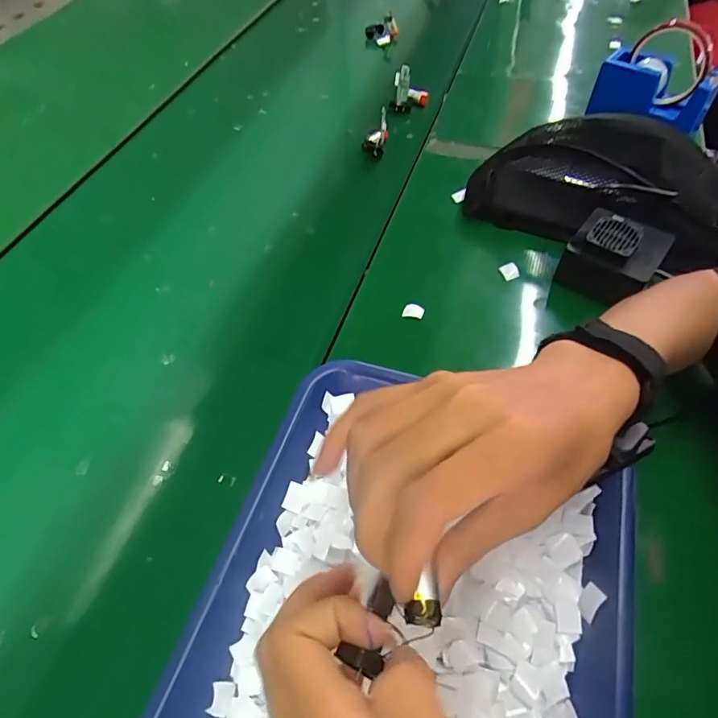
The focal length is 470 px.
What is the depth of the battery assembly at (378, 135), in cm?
59.9
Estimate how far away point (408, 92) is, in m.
0.650
